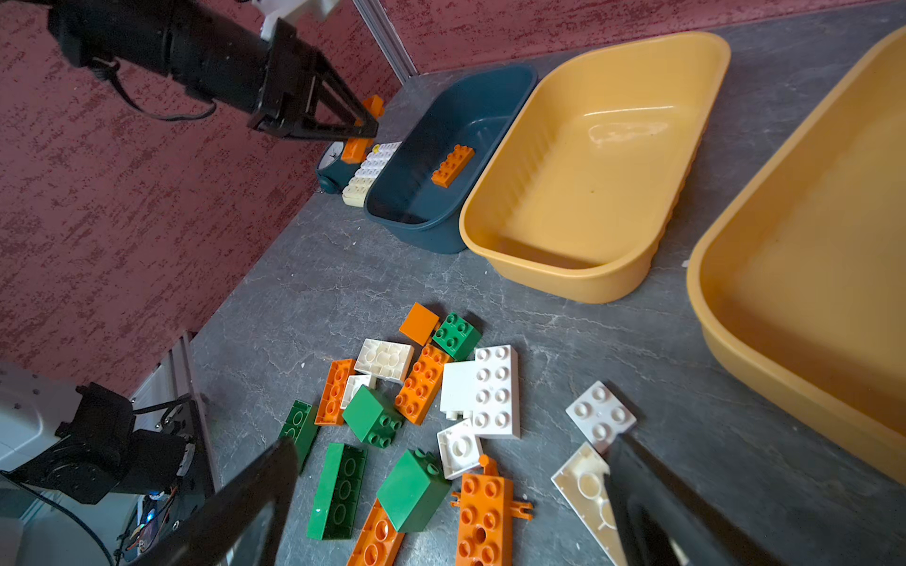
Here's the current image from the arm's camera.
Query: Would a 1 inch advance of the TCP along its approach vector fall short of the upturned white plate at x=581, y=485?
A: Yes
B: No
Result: A
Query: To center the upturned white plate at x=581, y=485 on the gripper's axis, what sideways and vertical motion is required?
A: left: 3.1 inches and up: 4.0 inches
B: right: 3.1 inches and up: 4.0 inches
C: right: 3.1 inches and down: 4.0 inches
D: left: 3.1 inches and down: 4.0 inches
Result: C
